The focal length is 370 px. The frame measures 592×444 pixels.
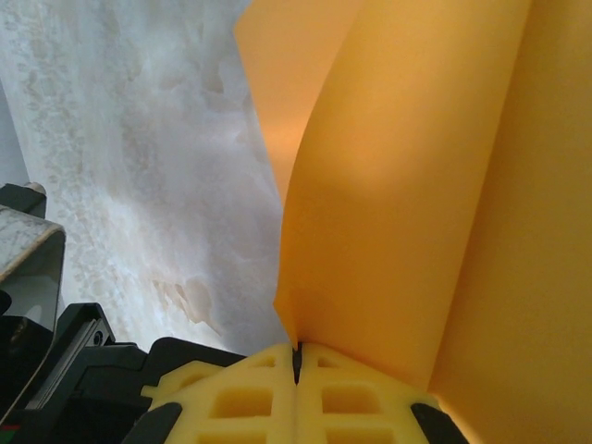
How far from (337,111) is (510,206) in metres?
0.042

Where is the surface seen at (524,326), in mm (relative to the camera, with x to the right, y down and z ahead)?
(43, 19, 68)

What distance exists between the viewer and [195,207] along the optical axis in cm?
16.2

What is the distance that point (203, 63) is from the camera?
5.10 inches

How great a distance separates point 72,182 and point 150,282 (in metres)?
0.172

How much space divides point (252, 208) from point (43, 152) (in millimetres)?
395

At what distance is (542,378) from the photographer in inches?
2.68

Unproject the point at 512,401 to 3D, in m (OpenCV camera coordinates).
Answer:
(0.044, 0.036, 0.073)

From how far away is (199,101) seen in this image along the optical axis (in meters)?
0.138

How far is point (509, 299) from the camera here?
0.227 ft

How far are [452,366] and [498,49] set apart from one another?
0.212 feet

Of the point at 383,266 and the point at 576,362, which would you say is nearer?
the point at 576,362

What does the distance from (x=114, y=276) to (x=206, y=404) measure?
0.903 ft

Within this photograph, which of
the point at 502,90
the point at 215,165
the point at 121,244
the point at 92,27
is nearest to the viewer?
the point at 502,90

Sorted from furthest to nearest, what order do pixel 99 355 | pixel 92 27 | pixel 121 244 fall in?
pixel 121 244
pixel 92 27
pixel 99 355

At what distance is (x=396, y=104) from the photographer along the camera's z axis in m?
0.074

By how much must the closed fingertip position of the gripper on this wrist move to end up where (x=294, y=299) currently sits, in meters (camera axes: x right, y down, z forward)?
(-0.001, -0.016, 0.003)

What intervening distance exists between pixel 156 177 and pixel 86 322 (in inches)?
3.22

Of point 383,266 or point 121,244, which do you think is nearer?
point 383,266

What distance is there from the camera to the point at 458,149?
7.0cm

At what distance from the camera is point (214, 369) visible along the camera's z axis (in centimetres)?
11.3

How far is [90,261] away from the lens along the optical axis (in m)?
0.363

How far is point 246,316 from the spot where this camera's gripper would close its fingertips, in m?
0.062

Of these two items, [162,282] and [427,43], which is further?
[162,282]

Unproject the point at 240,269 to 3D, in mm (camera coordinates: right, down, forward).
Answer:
(-22, 17, 145)

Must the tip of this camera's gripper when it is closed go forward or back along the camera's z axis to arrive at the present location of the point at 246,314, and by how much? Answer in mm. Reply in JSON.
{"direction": "forward", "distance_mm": 58}

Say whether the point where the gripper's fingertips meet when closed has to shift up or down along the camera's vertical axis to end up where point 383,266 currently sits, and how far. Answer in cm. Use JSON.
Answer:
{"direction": "up", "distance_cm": 2.6}
